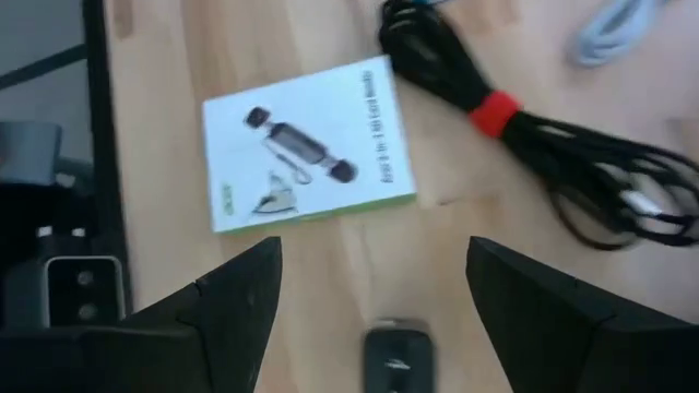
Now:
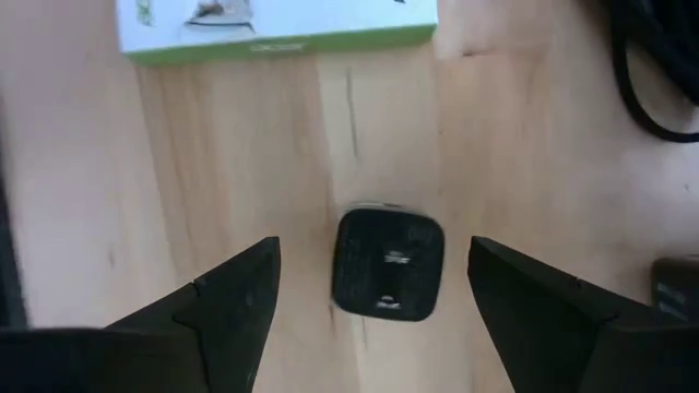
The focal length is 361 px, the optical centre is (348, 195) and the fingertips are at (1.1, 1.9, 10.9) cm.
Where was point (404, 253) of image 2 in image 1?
[407, 363]
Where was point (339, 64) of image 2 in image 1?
[355, 222]
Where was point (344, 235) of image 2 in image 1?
[367, 349]
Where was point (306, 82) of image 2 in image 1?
[334, 236]
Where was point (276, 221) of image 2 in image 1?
[322, 337]
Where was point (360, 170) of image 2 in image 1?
[377, 293]
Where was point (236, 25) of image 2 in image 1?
[285, 210]
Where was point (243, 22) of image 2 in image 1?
[289, 207]
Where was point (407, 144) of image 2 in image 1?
[409, 271]
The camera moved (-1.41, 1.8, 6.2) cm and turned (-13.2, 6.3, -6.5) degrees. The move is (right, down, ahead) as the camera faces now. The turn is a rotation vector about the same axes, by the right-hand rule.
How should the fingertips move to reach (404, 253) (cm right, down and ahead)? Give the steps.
Same point in image 1: (407, 363)
Lens distortion: small
Without the rotation = (407, 363) rotated by (13.2, -6.3, 6.5) degrees = (351, 272)
Shift in x = 351 − 404 = -53 px
Pixels from centre = 351 − 348 = 3 px
Depth = (focal length × move right − pixels from centre × move ahead) ÷ shift = (361 × (-1.41) − 3 × 6.2) ÷ (-53) = (-509.01 − 18.6) ÷ (-53) = -527.61 ÷ (-53) = 10.0 cm
Right of the camera = (x − centre x) × depth ÷ focal length = (404 − 348) × 10.0 ÷ 361 = 1.6 cm
Down from the camera = (y − centre y) × depth ÷ focal length = (253 − 195) × 10.0 ÷ 361 = 1.6 cm
Offset = (right, down, depth) − fingertips = (1.6, 1.6, 10.0) − (1.1, 1.9, 10.9) = (0.5, -0.3, -0.9) cm
Between the fingers? yes
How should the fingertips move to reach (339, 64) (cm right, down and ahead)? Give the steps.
Same point in image 1: (355, 222)
Lens distortion: small
Without the rotation = (355, 222) rotated by (13.2, -6.3, 6.5) degrees = (317, 137)
Shift in y = 137 − 64 = 73 px
Pixels from centre = 137 − 195 = -58 px
Depth = (focal length × move down − pixels from centre × move ahead) ÷ shift = (361 × 1.8 − (-58) × 6.2) ÷ 73 = (649.8 − (-359.6)) ÷ 73 = 1009.4 ÷ 73 = 13.8 cm
Right of the camera = (x − centre x) × depth ÷ focal length = (339 − 348) × 13.8 ÷ 361 = -0.3 cm
Down from the camera = (y − centre y) × depth ÷ focal length = (64 − 195) × 13.8 ÷ 361 = -5.0 cm
Offset = (right, down, depth) − fingertips = (-0.3, -5.0, 13.8) − (1.1, 1.9, 10.9) = (-1.4, -6.9, 2.9) cm
Between the fingers? no
